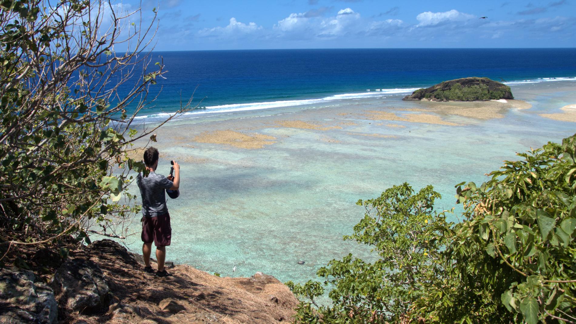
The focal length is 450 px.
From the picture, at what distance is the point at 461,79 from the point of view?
144 ft

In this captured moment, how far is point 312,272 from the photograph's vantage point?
27.3 feet

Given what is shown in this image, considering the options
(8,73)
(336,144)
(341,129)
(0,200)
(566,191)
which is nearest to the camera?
(566,191)

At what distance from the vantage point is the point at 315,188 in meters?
13.3

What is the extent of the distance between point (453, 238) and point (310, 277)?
5114mm

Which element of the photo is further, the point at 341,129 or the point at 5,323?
the point at 341,129

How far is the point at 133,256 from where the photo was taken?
6352 mm

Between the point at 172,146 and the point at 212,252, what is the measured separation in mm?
11227

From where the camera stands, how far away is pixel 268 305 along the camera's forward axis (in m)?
6.22

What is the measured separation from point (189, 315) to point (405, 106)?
104ft

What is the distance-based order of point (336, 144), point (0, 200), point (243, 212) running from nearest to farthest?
point (0, 200), point (243, 212), point (336, 144)

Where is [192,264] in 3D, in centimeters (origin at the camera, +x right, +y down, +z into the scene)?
(-182, 194, 852)

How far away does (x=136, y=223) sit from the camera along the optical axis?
408 inches

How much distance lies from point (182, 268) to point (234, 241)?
2.77 m

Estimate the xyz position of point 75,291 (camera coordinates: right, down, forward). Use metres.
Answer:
(-1.94, 1.18, 4.09)

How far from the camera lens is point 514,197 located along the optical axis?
3041 millimetres

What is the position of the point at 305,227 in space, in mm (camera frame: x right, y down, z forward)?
(406, 1522, 10422)

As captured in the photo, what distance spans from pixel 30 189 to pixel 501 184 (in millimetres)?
3938

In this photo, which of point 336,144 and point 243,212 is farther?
point 336,144

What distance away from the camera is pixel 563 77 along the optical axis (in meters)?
70.6

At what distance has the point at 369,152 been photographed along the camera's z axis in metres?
17.9

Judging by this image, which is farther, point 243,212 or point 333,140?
point 333,140

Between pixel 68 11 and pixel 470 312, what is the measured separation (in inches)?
177
